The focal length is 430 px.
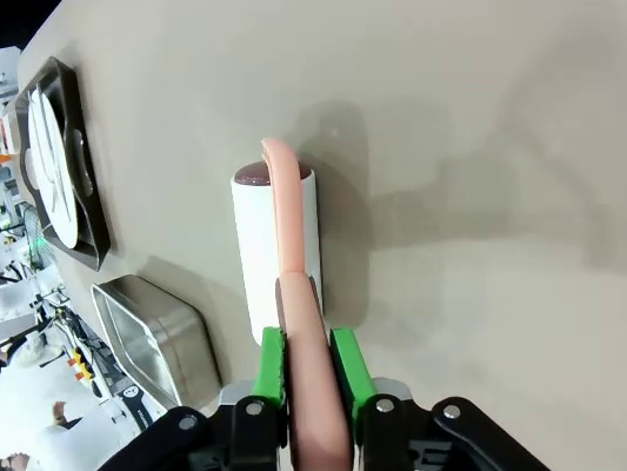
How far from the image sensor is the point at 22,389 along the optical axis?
8.969ft

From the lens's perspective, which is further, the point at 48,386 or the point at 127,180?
the point at 48,386

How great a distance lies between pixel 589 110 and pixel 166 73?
28.6 centimetres

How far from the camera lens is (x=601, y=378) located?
152 mm

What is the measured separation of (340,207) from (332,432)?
139 mm

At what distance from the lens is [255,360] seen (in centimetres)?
34.8

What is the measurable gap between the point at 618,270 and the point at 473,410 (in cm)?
9.3

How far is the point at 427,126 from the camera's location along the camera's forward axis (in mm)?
178

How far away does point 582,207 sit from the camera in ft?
0.465

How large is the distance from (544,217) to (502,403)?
0.103 m

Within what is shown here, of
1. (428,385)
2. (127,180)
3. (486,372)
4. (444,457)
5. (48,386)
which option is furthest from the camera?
(48,386)

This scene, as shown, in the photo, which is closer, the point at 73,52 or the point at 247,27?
the point at 247,27

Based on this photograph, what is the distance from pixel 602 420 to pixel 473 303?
91mm

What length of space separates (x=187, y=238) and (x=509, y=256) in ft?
0.882

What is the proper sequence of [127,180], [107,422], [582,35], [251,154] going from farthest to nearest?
1. [107,422]
2. [127,180]
3. [251,154]
4. [582,35]

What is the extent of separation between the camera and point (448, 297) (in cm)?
19.9

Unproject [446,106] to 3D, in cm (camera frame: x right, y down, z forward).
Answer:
(5.6, -5.4, 16.8)

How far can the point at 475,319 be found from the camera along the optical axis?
19.2 centimetres

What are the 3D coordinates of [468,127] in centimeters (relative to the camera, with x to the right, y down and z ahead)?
(6.4, -4.5, 16.5)

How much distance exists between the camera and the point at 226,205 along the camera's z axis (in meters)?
0.299

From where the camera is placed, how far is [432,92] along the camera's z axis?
0.557 ft

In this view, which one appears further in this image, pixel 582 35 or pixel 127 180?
pixel 127 180

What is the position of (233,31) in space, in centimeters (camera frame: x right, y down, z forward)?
(-4.9, -12.5, 23.7)
